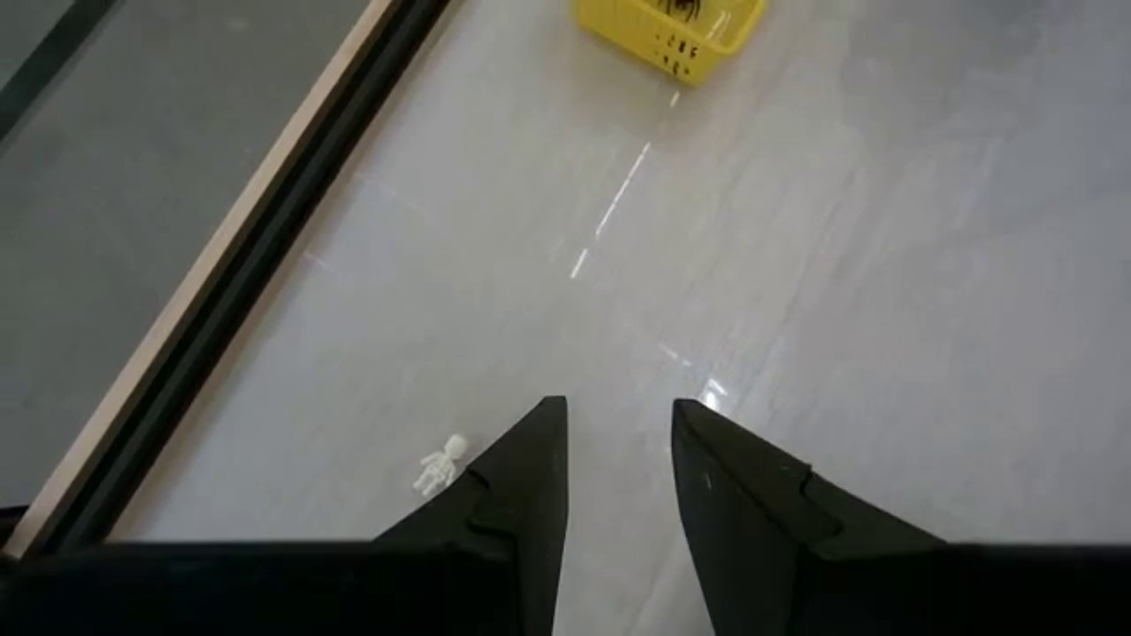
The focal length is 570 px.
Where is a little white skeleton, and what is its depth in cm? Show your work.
Position in the image: (442, 467)
Edges: (427, 496), (451, 437)
Span in pixels = √((451 - 427)² + (496 - 437)²) = 64 px
True span ≈ 3.3 cm
Distance = focal length · true span / span in pixels = 570 · 3.3 / 64 = 29.4 cm
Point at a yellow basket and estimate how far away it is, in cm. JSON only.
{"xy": [684, 41], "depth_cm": 30.7}
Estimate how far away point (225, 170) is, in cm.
119.7
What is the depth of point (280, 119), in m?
1.22
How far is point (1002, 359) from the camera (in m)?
0.33
